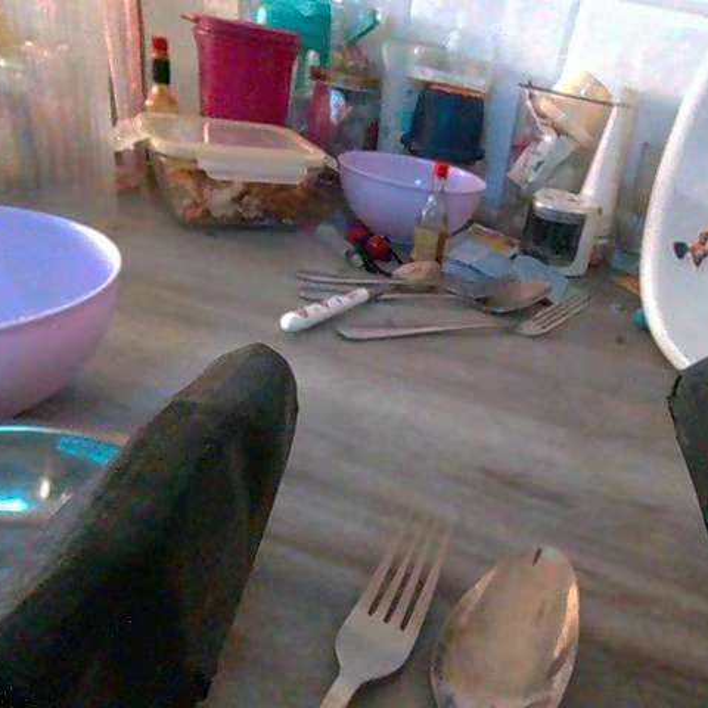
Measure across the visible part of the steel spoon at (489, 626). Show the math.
True span: about 4.5 cm
Edge pixels: (441, 626), (578, 626)
Span in pixels = 578 - 441 = 137 px
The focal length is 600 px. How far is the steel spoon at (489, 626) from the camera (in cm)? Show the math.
Distance = focal length * true span / span in pixels = 600 * 4.5 / 137 = 19.7 cm
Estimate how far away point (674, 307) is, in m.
0.356
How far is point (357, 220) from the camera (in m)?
0.555
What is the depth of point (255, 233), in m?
0.495
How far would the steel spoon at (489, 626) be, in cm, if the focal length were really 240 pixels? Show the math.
Distance = focal length * true span / span in pixels = 240 * 4.5 / 137 = 7.9 cm
